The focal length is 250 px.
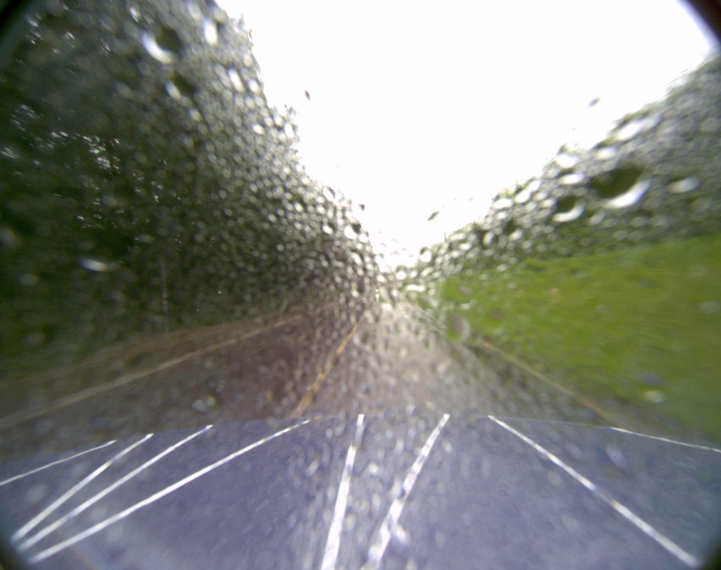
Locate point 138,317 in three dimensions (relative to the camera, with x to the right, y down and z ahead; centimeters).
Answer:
(-747, 98, 849)

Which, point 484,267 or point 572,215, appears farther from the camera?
point 484,267

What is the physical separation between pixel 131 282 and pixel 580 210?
1568 centimetres

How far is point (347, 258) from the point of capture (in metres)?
27.7

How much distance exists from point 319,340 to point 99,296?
604 cm

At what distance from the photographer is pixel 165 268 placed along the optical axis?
8.50m

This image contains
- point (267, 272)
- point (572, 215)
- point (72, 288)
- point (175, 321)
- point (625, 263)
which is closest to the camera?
point (625, 263)

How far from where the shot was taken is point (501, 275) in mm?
10570

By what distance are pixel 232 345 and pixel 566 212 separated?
12.2 meters

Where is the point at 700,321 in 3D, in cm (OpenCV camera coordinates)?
(430, 42, 321)

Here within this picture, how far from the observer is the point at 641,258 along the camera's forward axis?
5133 millimetres

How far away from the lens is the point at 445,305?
12178mm

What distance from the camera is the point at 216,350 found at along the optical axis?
7.08 meters

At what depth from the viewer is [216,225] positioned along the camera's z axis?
32.2 feet

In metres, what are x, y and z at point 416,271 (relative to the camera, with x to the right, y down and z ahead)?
(11.38, -3.37, 52.47)

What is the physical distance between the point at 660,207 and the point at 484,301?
15.8 feet

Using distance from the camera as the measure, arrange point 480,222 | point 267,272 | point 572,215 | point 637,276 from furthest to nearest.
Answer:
1. point 480,222
2. point 267,272
3. point 572,215
4. point 637,276

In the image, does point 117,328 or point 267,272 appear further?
point 267,272

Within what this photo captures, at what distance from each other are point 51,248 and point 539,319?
36.0 ft

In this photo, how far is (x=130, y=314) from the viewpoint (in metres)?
8.34

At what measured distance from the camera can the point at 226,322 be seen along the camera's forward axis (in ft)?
39.6

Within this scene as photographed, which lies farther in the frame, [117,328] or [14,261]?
[117,328]

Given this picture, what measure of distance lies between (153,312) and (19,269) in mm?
4738
